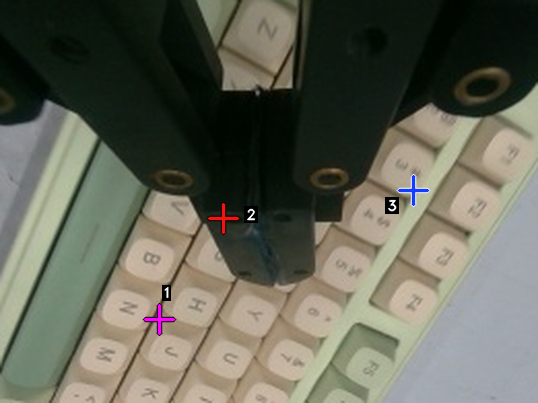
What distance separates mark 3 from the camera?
138 millimetres
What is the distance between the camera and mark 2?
88 millimetres
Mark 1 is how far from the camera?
149 millimetres
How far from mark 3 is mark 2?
74 millimetres
